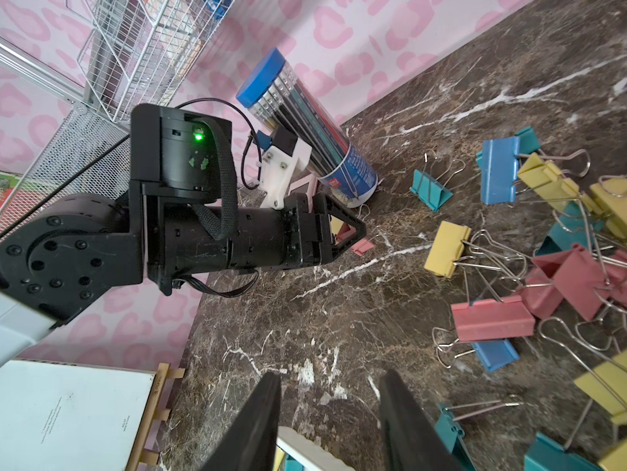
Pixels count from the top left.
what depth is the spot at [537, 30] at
289 mm.
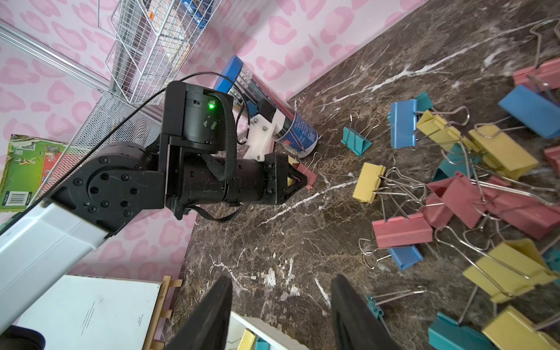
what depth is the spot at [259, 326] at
279 mm.
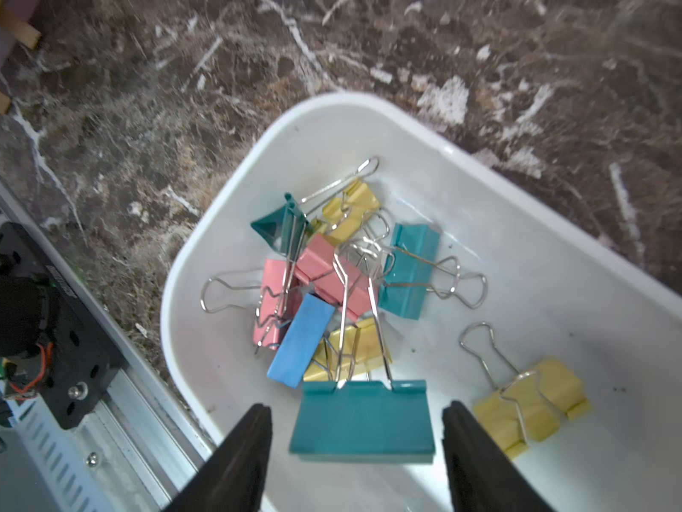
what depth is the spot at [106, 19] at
305 mm.
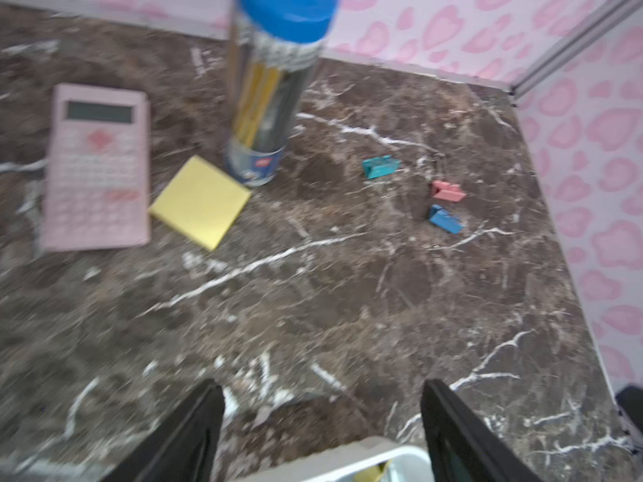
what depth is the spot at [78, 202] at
256 mm.
